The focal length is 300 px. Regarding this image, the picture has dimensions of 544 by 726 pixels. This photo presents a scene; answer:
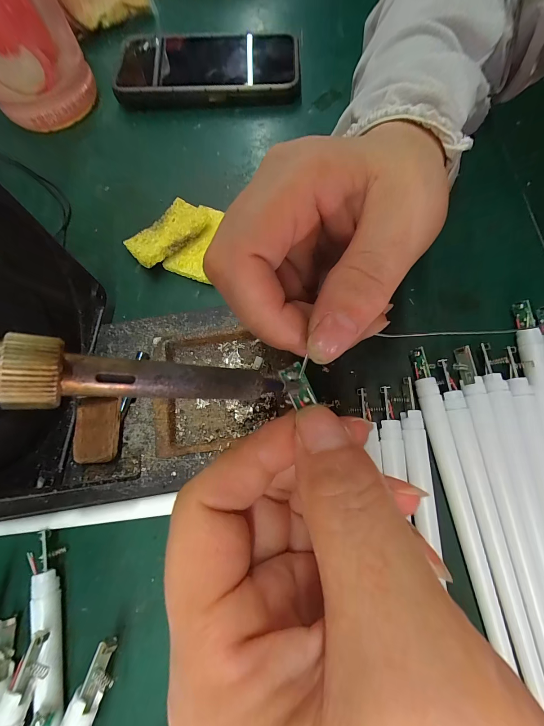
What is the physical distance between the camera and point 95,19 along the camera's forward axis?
0.288m

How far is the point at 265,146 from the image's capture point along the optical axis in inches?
9.34

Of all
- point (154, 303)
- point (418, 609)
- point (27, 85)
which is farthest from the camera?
point (27, 85)

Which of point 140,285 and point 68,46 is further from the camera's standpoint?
point 68,46

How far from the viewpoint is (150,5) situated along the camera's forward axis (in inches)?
11.67

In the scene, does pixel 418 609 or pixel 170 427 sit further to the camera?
pixel 170 427

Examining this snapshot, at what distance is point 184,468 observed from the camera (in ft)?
0.507

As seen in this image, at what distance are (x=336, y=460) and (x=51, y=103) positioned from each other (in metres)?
0.340

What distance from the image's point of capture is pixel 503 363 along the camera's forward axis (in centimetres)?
16.4

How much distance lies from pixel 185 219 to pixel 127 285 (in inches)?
2.39

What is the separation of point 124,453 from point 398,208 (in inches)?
6.49

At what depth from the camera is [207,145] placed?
0.243m

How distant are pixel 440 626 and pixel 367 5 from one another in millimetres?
426

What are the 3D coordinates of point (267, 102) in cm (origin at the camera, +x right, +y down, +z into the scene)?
(-0.4, -21.7, 25.0)

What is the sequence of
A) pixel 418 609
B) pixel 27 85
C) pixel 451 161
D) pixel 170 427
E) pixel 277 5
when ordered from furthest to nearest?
1. pixel 277 5
2. pixel 27 85
3. pixel 170 427
4. pixel 451 161
5. pixel 418 609

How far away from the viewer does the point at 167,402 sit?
16.5 centimetres

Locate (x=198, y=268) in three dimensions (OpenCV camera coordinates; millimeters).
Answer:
(-49, -63, 199)

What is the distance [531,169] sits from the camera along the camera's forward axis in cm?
29.5

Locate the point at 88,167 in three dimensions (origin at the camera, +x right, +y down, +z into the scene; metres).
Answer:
(-0.149, -0.159, 0.244)

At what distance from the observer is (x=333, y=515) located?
6.1 cm

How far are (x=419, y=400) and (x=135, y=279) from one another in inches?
7.74

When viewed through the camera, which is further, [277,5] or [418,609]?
[277,5]

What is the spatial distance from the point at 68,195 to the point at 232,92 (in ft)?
0.514
